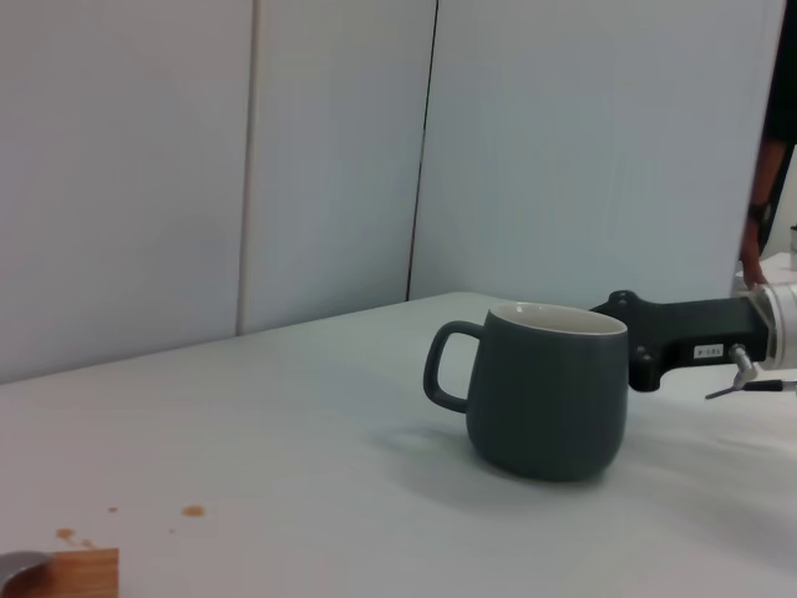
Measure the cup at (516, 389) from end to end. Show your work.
True span ≈ 12.4 cm
Edge pixels: (423, 380), (625, 400)
Span in pixels = √((625 - 423)² + (400 - 380)²) = 203 px
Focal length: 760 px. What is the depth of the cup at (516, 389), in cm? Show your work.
Depth = focal length · true span / span in pixels = 760 · 12.4 / 203 = 46.4 cm
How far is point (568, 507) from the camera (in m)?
0.402
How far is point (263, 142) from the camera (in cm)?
65.3
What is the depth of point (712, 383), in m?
0.674
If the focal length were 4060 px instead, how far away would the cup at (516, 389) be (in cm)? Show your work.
Depth = focal length · true span / span in pixels = 4060 · 12.4 / 203 = 248.0 cm
